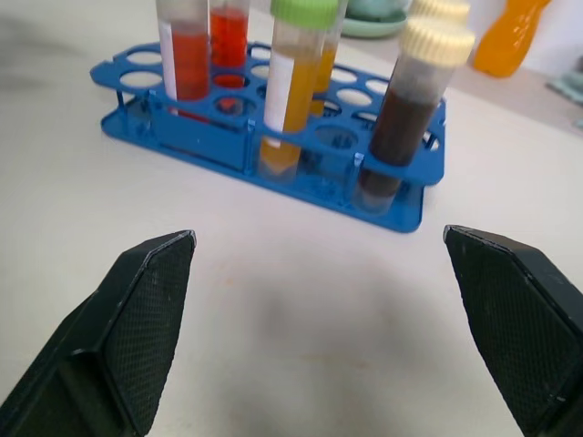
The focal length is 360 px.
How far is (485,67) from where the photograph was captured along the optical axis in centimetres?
48.4

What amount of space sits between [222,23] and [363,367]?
0.798ft

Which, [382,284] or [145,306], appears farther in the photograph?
[382,284]

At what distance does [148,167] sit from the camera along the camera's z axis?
0.833 feet

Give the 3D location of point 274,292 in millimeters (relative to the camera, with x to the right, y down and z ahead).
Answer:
(-6, 40, 195)

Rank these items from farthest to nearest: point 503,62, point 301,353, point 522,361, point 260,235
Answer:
point 503,62 → point 260,235 → point 301,353 → point 522,361

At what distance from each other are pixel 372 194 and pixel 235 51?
154 millimetres

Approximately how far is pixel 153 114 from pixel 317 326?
17.8cm

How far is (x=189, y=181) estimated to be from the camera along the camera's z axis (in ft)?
0.817

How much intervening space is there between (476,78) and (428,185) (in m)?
0.343

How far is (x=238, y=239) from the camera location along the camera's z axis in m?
0.218

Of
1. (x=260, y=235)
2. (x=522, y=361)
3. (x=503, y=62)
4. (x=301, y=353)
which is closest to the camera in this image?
(x=522, y=361)

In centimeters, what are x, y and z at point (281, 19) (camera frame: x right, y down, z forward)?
(-0.3, -10.2, 18.4)

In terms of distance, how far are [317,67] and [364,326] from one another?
146mm

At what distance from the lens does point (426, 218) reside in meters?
0.254

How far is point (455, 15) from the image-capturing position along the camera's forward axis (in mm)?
210

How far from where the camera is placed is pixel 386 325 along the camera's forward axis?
18.6cm

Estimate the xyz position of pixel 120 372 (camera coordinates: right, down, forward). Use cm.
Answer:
(-2.8, 2.6, 6.0)

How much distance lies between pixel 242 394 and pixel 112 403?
0.345 feet

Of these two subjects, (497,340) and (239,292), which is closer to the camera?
(497,340)

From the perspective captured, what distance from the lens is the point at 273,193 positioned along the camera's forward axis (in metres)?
0.252

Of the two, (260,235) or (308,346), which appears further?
(260,235)

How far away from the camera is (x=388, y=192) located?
0.231 meters
